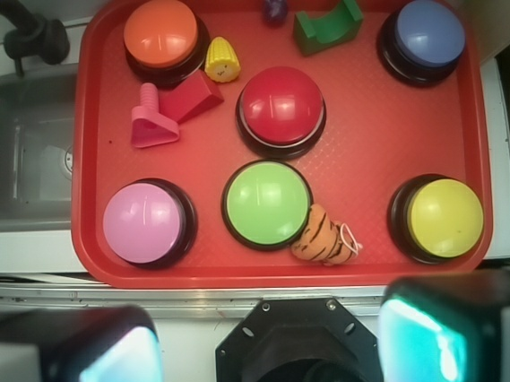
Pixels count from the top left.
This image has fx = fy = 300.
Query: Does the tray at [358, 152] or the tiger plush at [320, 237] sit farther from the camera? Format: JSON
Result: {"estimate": "tray"}
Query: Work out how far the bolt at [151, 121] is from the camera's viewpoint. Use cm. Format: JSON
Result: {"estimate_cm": 25.6}
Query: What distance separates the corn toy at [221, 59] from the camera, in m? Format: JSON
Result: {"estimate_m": 0.263}
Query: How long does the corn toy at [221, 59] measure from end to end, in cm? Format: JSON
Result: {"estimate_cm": 4.0}
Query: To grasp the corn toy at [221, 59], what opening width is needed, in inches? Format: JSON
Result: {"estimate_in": 1.1}
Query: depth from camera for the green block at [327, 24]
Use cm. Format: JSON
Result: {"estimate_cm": 28.4}
